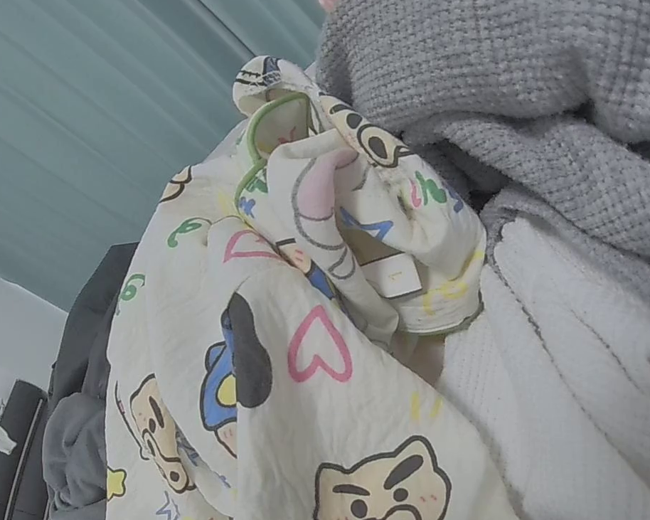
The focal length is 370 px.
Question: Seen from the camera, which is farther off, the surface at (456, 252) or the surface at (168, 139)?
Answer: The surface at (168, 139).

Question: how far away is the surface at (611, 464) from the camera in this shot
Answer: Roughly 2 inches.

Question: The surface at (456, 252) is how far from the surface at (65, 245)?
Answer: Roughly 80 inches.

